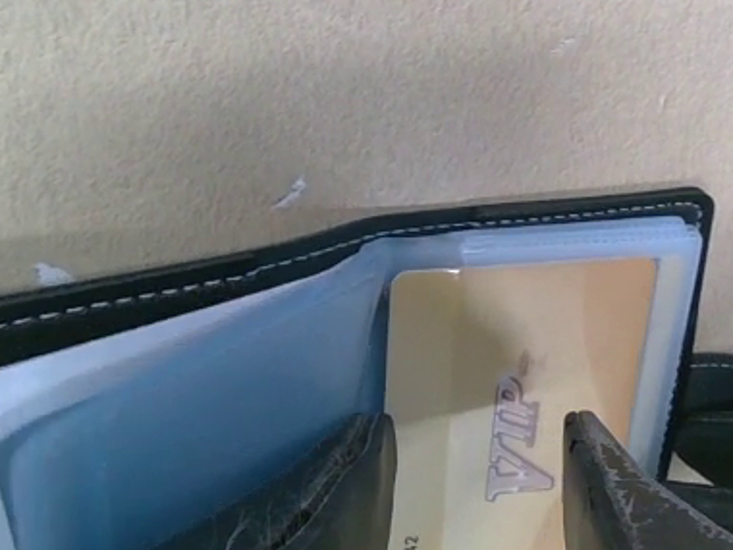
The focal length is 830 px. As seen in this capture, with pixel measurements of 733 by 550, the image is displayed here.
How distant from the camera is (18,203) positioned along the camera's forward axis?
0.410 ft

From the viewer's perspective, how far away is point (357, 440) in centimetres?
12.6

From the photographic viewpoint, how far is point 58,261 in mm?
130

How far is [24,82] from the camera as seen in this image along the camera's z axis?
120 millimetres

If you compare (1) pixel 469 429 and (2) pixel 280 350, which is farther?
(1) pixel 469 429

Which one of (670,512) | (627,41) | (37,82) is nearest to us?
(670,512)

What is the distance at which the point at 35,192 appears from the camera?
12.5 centimetres

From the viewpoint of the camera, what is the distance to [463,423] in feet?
0.514

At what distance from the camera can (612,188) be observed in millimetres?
161

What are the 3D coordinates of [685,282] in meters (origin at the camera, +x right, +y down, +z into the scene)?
(0.065, 0.002, 0.162)

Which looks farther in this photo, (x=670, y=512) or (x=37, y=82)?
(x=37, y=82)

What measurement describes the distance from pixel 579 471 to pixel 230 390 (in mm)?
53

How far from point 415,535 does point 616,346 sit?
5.5 centimetres

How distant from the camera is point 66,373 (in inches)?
4.42

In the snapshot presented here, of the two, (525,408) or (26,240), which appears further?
(525,408)

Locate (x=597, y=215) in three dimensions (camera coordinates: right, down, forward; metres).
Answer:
(0.045, -0.012, 0.158)

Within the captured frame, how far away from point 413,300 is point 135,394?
0.156 ft

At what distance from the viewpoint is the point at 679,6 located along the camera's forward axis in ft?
0.496

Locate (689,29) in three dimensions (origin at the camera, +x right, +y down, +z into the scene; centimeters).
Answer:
(6.3, -4.8, 15.4)

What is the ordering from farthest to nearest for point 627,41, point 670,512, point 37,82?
point 627,41, point 37,82, point 670,512

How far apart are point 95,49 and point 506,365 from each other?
8.6 centimetres

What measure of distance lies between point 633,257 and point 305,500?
3.37 inches
